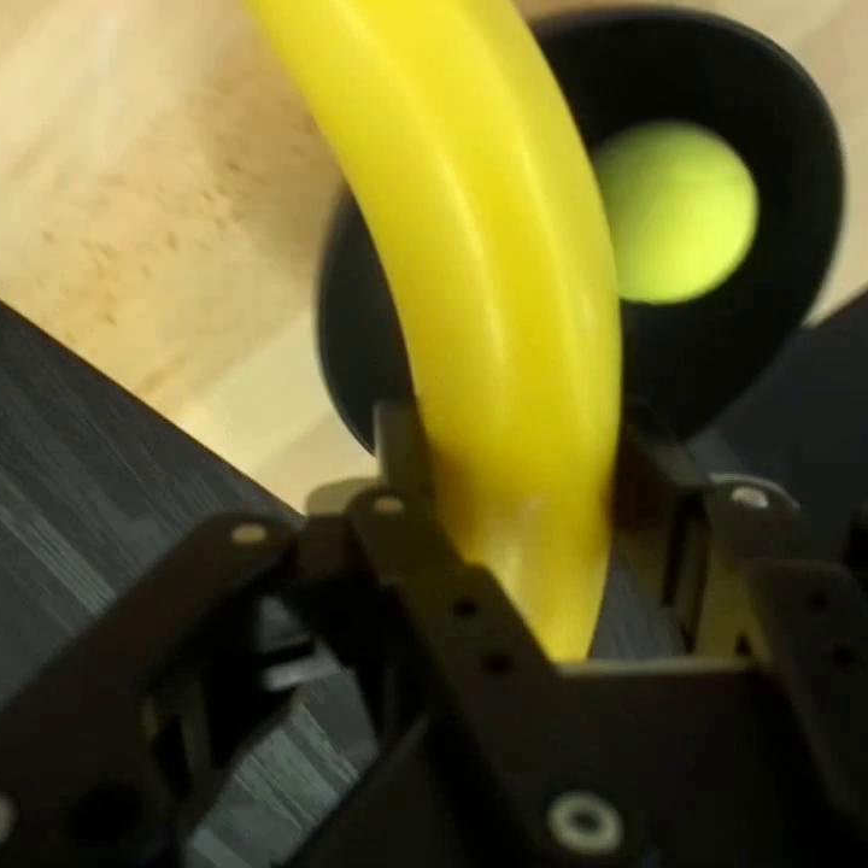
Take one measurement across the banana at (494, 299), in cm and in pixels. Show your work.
Real size ≈ 3.6 cm
Endpoints: (403, 334), (613, 255)
Size in pixels = √((613 − 403)² + (334 − 255)²) = 224 px
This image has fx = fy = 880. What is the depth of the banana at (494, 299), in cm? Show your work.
Depth = focal length × real size ÷ size in pixels = 880 × 3.6 ÷ 224 = 14.1 cm
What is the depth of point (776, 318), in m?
0.275
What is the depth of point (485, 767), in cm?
7.2
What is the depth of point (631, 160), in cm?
24.2
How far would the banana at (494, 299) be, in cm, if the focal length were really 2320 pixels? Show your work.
Depth = focal length × real size ÷ size in pixels = 2320 × 3.6 ÷ 224 = 37.3 cm
